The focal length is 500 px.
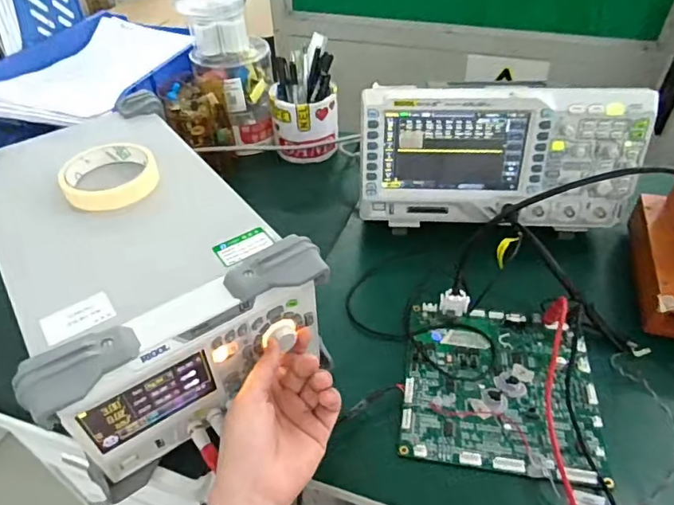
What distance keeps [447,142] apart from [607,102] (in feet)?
0.559

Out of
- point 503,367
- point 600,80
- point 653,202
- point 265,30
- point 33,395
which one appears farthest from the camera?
point 265,30

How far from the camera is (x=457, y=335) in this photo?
1.778ft

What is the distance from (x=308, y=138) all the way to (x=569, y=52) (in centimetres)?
92.3

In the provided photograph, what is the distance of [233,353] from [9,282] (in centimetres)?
19.9

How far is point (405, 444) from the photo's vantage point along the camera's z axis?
447mm

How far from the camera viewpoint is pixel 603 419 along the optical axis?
0.469 meters

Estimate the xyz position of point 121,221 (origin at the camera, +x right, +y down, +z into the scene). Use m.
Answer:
(-0.209, -0.029, 0.485)

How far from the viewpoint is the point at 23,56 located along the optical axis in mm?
807

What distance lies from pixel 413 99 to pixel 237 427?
0.396m

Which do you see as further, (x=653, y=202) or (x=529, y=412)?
(x=653, y=202)

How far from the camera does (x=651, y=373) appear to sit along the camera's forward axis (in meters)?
0.497

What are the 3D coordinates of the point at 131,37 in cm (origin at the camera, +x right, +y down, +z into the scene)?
(-36.3, -37.7, 90.1)

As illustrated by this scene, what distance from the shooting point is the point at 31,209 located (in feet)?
1.593

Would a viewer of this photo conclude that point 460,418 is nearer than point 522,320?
Yes

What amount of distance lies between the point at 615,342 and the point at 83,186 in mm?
564

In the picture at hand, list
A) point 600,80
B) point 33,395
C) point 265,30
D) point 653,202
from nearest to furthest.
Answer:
point 33,395, point 653,202, point 600,80, point 265,30

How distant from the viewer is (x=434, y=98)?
0.572 m

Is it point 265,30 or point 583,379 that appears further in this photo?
point 265,30

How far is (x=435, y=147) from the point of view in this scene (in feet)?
1.961

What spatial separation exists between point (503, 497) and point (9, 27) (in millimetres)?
925

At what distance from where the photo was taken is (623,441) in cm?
45.2

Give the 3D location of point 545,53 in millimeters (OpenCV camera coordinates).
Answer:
(554, -528, 1384)
